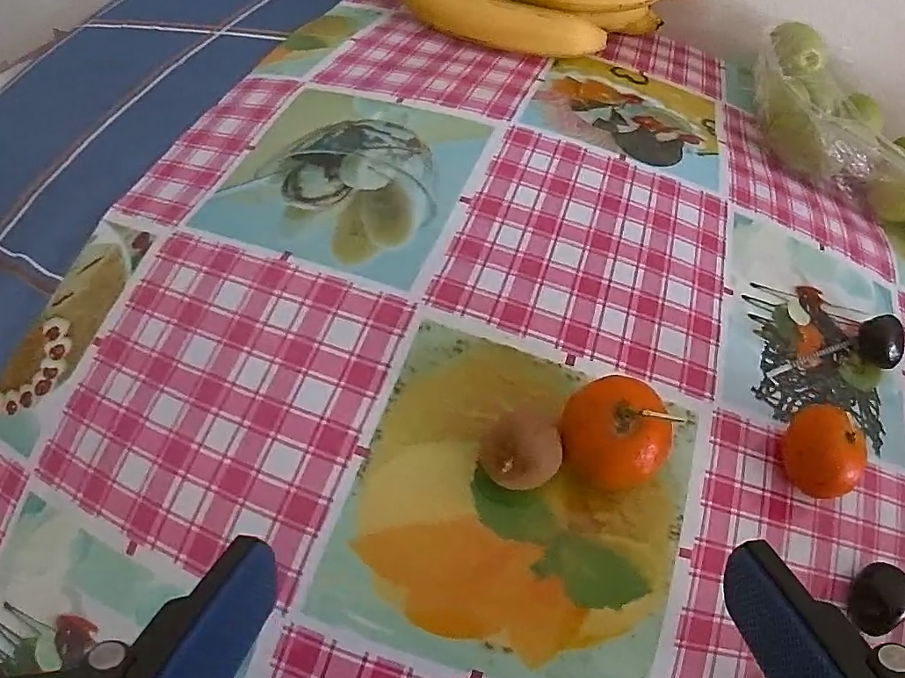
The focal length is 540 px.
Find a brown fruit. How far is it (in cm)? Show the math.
Pixel: (518, 451)
Endpoints: (493, 480), (551, 422)
Apparent size = √((551 − 493)² + (480 − 422)²) = 82 px
True size ≈ 2.6 cm
Distance = focal length × true size / apparent size = 540 × 2.6 / 82 = 17.1 cm
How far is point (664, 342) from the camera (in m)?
0.22
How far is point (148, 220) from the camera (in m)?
0.21
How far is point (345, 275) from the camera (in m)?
0.21
